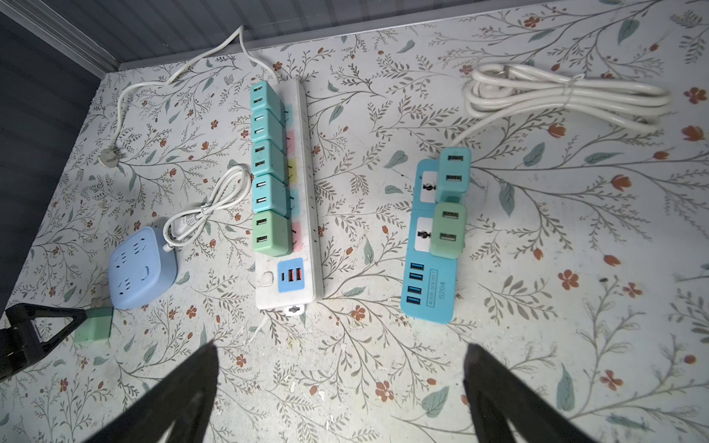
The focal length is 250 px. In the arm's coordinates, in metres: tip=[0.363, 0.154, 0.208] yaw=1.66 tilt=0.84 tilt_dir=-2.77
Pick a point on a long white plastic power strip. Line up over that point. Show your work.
Long white plastic power strip: pixel (289, 302)
Spot straight below the gripper: (392, 324)
Error right in the image ≈ -0.111 m
Error up in the image ≈ 0.022 m
Image right, in the arm's axes = (cos(yaw), sin(yaw)) = (cos(1.66), sin(1.66)) = (-0.089, 0.996)
Image up, in the arm's axes = (-sin(yaw), cos(yaw)) = (-0.996, -0.089)
Move = error right × image right + error up × image up = -0.111 × (-0.089, 0.996) + 0.022 × (-0.996, -0.089) = (-0.012, -0.113) m
Goal = tip + move = (0.363, 0.154) + (-0.012, -0.113) = (0.351, 0.041) m
Distance to move = √((-0.012)² + (-0.113)²) = 0.114 m
Already lined up (within 0.02 m)? 0.114 ≥ 0.02, so no
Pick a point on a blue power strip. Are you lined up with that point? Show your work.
Blue power strip: pixel (429, 271)
Spot straight below the gripper: (392, 324)
Error right in the image ≈ 0.043 m
Error up in the image ≈ 0.047 m
Image right, in the arm's axes = (cos(yaw), sin(yaw)) = (cos(1.66), sin(1.66)) = (-0.089, 0.996)
Image up, in the arm's axes = (-sin(yaw), cos(yaw)) = (-0.996, -0.089)
Move = error right × image right + error up × image up = 0.043 × (-0.089, 0.996) + 0.047 × (-0.996, -0.089) = (-0.051, 0.039) m
Goal = tip + move = (0.363, 0.154) + (-0.051, 0.039) = (0.312, 0.193) m
Distance to move = √((-0.051)² + 0.039²) = 0.064 m
Lined up (within 0.02 m)? 0.064 ≥ 0.02, so no
